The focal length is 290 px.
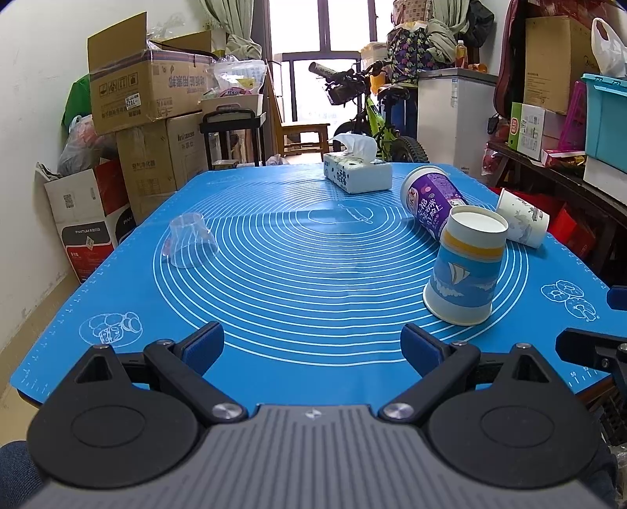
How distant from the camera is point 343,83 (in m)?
1.38

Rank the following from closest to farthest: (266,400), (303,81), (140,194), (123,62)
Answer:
(266,400) < (123,62) < (140,194) < (303,81)

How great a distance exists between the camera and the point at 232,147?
1313 millimetres

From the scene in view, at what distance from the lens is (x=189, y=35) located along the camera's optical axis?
2.884ft

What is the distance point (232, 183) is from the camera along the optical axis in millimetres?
599

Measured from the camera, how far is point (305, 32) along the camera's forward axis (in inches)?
95.07

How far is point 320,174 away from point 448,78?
1224mm

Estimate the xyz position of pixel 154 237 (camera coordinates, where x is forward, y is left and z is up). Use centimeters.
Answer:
(39.3, 23.8, 2.5)

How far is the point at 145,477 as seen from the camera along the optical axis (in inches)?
1.33

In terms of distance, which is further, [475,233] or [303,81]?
[303,81]

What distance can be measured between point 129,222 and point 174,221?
0.84 metres

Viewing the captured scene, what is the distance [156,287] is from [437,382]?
297mm

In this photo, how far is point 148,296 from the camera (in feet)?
0.89

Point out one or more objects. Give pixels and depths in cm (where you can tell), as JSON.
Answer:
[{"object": "purple cup", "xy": [433, 202], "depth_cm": 32.0}, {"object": "clear plastic cup", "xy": [190, 239]}, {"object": "blue mat", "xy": [298, 274], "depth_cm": 29.8}, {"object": "tissue box", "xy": [357, 172], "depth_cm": 48.4}, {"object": "white printed cup", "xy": [523, 223], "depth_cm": 30.2}]

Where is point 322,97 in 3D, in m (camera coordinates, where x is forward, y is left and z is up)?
(2.816, -0.092, 1.687)

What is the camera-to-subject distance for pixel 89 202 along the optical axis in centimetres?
82.4

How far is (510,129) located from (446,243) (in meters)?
1.19
